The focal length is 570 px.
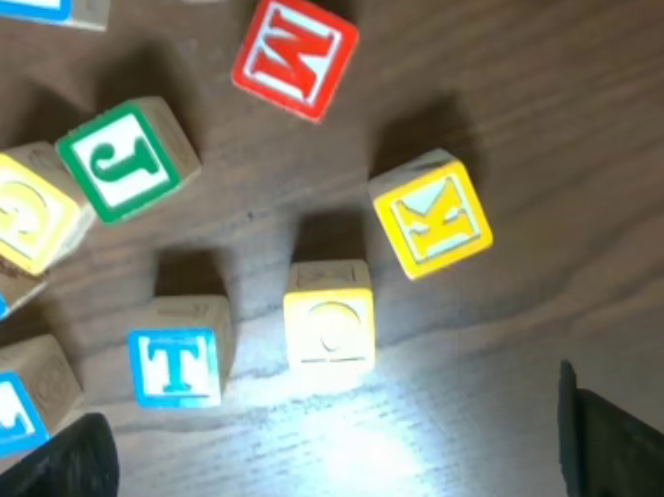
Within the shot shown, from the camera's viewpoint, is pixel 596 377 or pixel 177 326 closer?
pixel 177 326

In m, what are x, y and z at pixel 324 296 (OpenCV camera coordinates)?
(-0.002, 0.016, 0.187)

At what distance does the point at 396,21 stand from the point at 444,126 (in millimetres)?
39

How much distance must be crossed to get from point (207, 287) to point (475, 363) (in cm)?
11.0

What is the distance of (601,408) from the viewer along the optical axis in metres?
0.09

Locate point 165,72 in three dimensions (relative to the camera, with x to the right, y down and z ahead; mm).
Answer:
(-58, -61, 196)

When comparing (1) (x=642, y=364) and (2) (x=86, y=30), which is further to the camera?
(1) (x=642, y=364)

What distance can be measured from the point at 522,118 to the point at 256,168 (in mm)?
97

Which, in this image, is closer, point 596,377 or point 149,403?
point 149,403

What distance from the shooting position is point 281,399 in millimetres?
233

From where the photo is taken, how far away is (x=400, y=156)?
0.20 metres

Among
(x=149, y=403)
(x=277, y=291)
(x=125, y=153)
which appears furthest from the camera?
(x=277, y=291)

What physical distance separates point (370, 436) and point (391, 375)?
0.098 ft

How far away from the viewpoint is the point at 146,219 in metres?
0.21

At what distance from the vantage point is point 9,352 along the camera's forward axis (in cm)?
21.8

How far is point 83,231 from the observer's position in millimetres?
207

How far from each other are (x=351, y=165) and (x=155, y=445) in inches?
5.67

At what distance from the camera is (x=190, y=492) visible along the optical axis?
0.808ft

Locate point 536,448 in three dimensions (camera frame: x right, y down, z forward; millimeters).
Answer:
(86, 85, 241)

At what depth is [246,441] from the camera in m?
0.24

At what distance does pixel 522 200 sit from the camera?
210mm

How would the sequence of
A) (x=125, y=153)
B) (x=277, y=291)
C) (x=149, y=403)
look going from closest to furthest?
(x=125, y=153), (x=149, y=403), (x=277, y=291)

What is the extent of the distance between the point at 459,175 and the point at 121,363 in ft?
0.50
